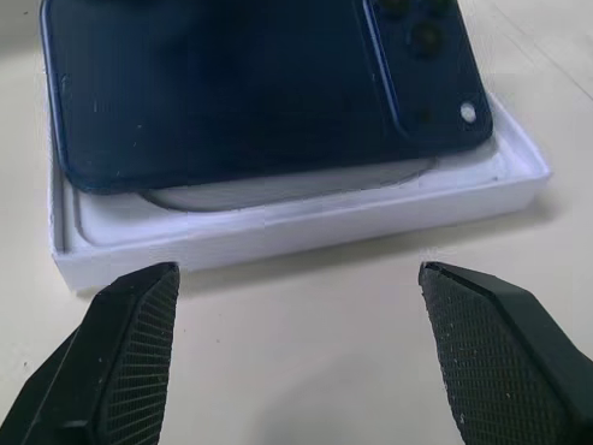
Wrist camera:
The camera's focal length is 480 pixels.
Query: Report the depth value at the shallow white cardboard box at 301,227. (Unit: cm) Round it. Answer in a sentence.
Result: The estimated depth of the shallow white cardboard box at 301,227 from the camera is 16 cm.
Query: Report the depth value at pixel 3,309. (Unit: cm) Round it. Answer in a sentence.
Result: The estimated depth of pixel 3,309 from the camera is 14 cm.
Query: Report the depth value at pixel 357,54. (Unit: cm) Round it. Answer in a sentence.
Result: The estimated depth of pixel 357,54 from the camera is 18 cm.
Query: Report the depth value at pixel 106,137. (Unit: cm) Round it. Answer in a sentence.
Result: The estimated depth of pixel 106,137 from the camera is 15 cm.
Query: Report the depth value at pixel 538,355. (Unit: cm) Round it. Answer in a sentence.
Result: The estimated depth of pixel 538,355 from the camera is 7 cm.
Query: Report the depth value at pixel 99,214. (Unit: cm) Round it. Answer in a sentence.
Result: The estimated depth of pixel 99,214 from the camera is 16 cm.
